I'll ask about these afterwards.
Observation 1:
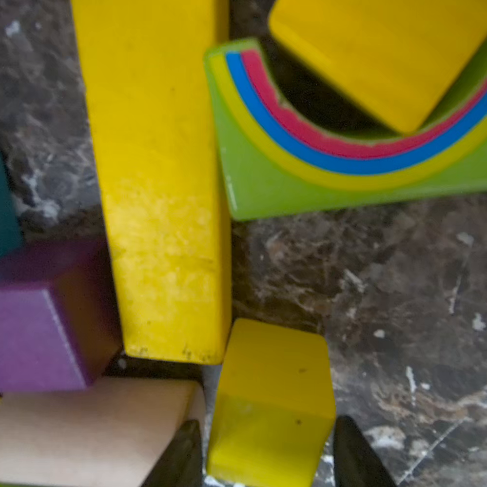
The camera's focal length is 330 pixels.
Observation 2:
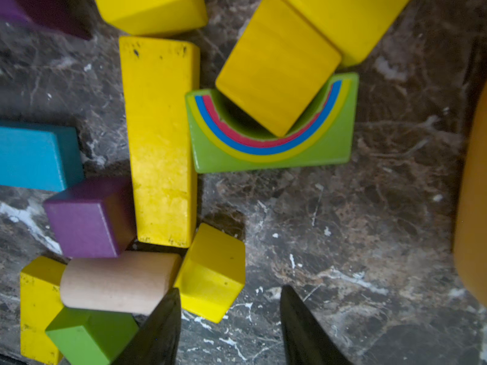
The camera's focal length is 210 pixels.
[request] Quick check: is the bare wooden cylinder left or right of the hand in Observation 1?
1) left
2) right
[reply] 1
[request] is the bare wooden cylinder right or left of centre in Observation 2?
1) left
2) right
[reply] 1
